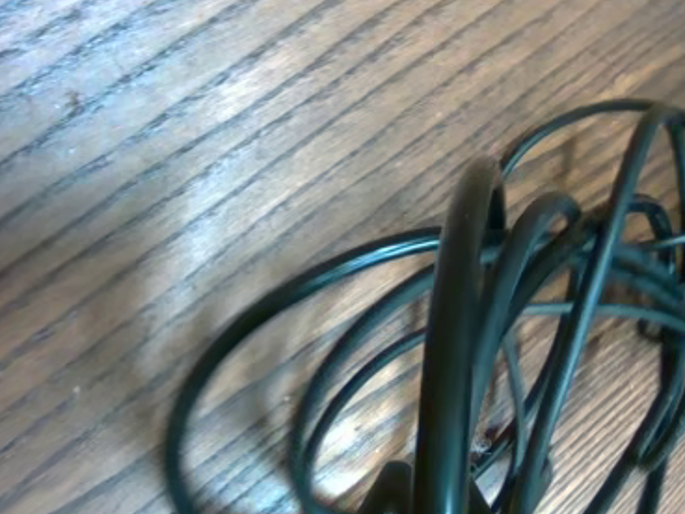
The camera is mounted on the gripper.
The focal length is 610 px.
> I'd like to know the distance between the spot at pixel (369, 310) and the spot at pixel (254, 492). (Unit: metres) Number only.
0.055
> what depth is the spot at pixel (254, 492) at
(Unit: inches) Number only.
6.1
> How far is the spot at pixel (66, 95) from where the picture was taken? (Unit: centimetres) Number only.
13.6
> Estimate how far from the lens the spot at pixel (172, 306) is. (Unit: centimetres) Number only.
14.6
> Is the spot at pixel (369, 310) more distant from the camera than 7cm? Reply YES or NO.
YES
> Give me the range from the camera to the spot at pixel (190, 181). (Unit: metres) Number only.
0.146
